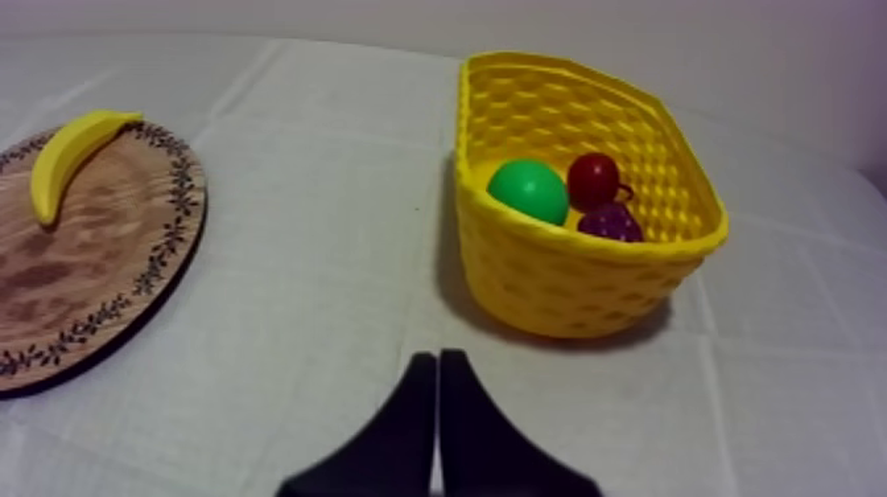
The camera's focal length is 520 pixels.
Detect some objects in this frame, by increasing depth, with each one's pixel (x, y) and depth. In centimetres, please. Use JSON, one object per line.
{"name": "yellow basket", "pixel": [533, 276], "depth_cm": 28.3}
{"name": "yellow banana", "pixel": [57, 163], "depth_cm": 33.4}
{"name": "round wooden board", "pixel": [131, 218], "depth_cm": 34.3}
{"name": "purple grapes", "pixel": [613, 220], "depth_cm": 35.6}
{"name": "green ball", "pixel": [532, 188], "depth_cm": 36.0}
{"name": "red cherry", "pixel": [593, 181], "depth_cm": 41.4}

